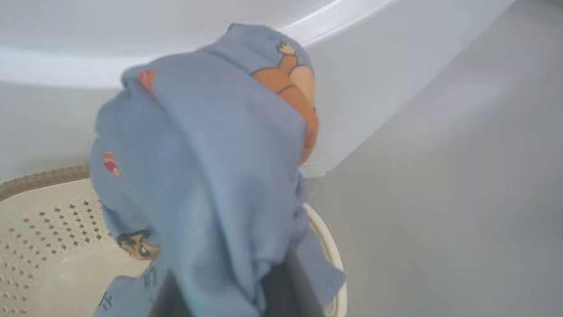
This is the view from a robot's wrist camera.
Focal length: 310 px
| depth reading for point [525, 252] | 23.2 in |
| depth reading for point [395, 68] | 11.4 in |
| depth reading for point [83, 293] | 12.8 in |
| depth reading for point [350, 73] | 10.8 in |
